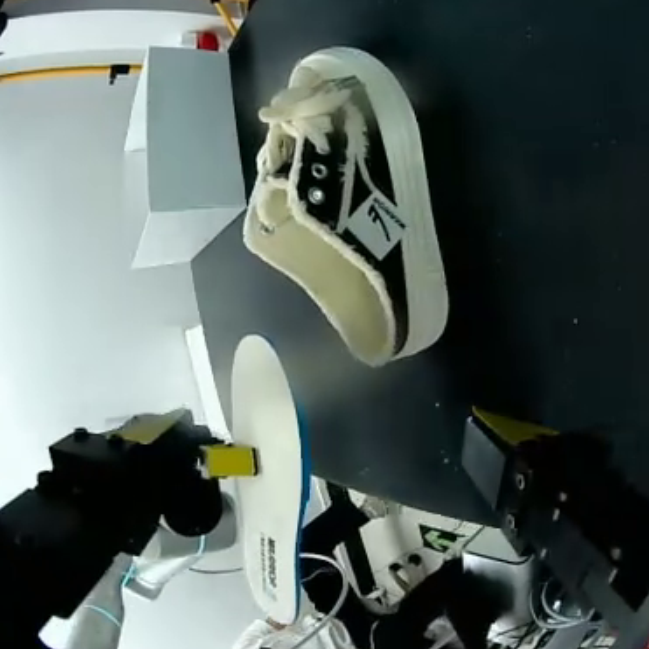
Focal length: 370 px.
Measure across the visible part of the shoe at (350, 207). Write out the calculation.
True size ≈ 13.0 cm
Opposite edges: (246, 226), (427, 194)
Size in the image = √((427 − 246)² + (226 − 194)²) = 184 px
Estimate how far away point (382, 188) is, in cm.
23.4
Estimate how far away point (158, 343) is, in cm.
143.0
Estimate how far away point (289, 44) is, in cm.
36.7
